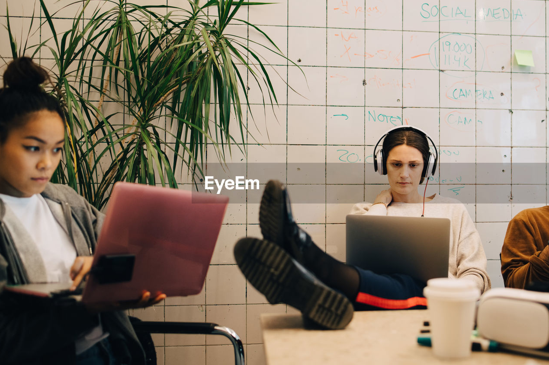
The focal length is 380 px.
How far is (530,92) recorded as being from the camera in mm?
2230

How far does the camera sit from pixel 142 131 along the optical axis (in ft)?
5.02

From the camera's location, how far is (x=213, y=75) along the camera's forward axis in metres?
1.81

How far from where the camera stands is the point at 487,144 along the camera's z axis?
2197 mm

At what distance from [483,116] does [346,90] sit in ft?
2.70

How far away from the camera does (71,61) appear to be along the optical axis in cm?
154

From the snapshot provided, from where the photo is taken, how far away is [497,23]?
7.22 ft

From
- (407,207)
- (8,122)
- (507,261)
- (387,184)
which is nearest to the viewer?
(8,122)

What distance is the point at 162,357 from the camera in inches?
78.8

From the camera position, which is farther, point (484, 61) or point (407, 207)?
point (484, 61)

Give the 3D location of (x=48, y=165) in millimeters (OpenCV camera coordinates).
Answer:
(-601, -46, 1001)

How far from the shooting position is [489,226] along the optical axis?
2194 mm

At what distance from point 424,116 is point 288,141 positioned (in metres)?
0.80

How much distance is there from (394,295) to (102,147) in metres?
1.63

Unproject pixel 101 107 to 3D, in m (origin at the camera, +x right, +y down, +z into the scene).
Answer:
(-0.91, -0.39, 1.98)

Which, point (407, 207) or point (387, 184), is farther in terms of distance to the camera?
point (387, 184)

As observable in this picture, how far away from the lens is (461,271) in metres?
1.59

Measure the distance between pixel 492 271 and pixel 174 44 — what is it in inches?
82.9

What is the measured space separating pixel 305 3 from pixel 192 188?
3.89 feet

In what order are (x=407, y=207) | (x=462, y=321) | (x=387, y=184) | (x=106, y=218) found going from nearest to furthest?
(x=462, y=321)
(x=106, y=218)
(x=407, y=207)
(x=387, y=184)

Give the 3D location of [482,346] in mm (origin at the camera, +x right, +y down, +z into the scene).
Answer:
(377, 298, 684)

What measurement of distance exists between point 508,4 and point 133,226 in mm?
2445
